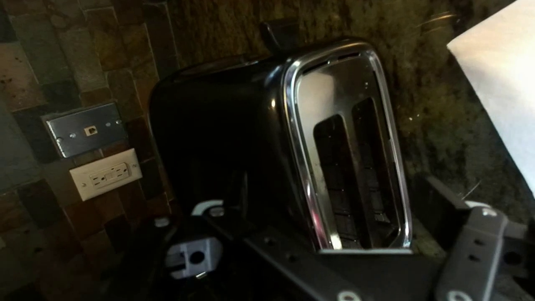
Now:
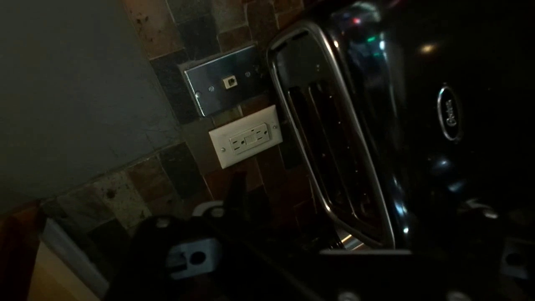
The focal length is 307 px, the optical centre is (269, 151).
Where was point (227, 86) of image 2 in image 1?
[88, 133]
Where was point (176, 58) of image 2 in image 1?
[38, 110]
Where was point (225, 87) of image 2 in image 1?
[86, 134]
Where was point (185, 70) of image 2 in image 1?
[47, 120]
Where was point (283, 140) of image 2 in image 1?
[143, 176]
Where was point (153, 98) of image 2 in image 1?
[13, 142]
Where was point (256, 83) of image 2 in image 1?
[116, 131]
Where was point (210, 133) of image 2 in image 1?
[71, 171]
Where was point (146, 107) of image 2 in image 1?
[5, 150]
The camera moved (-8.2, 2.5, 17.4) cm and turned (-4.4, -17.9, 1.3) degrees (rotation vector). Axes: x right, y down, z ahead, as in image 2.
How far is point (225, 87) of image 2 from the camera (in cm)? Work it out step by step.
Match in image 1: (86, 134)
Lens distortion: small
Without the rotation = (86, 134) rotated by (4.4, 17.9, -1.3) degrees = (197, 116)
Parallax in y = 116 - 87 = 29 px
Pixels from centre = 116 - 151 = -35 px
Depth = (focal length * move down - pixels from centre * move ahead) / parallax = (307 * 2.5 - (-35) * 17.4) / 29 = (767.5 - (-609)) / 29 = 1376.5 / 29 = 47.5 cm
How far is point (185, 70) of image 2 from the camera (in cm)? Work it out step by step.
Match in image 1: (47, 120)
Lens distortion: small
Without the rotation = (47, 120) rotated by (4.4, 17.9, -1.3) degrees = (167, 106)
Parallax in y = 106 - 70 = 36 px
Pixels from centre = 106 - 151 = -45 px
Depth = (focal length * move down - pixels from centre * move ahead) / parallax = (307 * 2.5 - (-45) * 17.4) / 36 = (767.5 - (-783)) / 36 = 1550.5 / 36 = 43.1 cm
